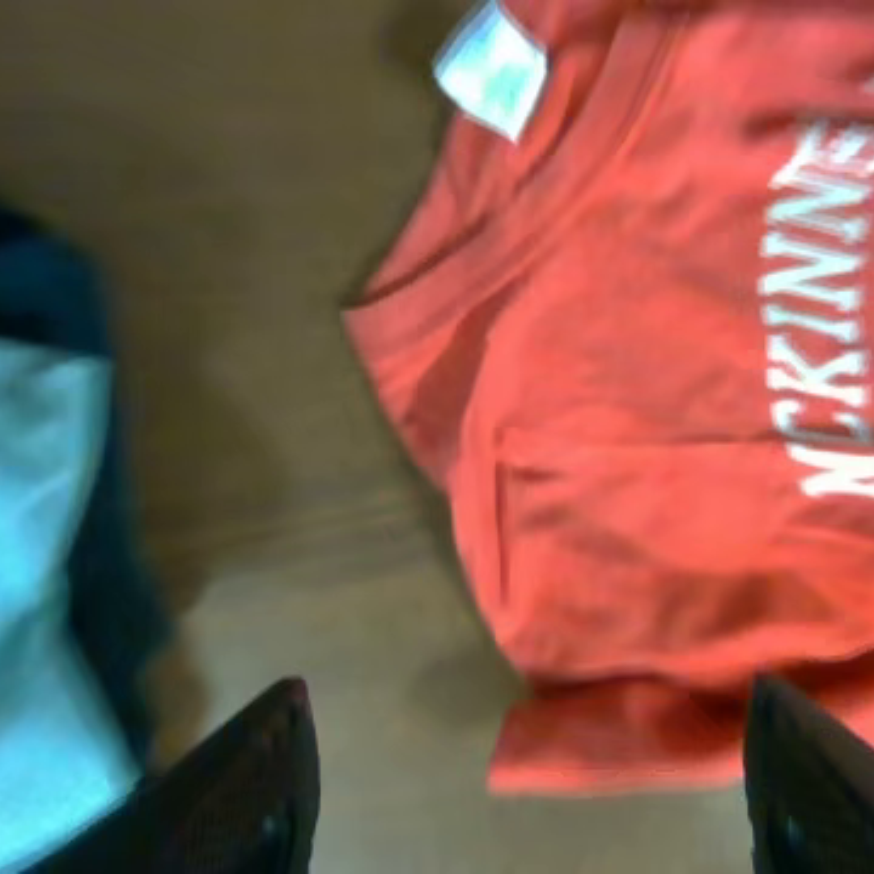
1. Would the gripper be moving toward the orange-red T-shirt at (833,336) if it traveled left?
nope
2. For the white tag at (489,69), the stationary target, which direction must the orange-red T-shirt at (833,336) be moved horizontally in the image?
left
3. Considering only the image's vertical axis, to reach the white tag at (489,69), which way does the orange-red T-shirt at (833,336) need to move?
up
4. would the gripper's fingertips end up beyond the orange-red T-shirt at (833,336) after going 10 cm forward?
nope
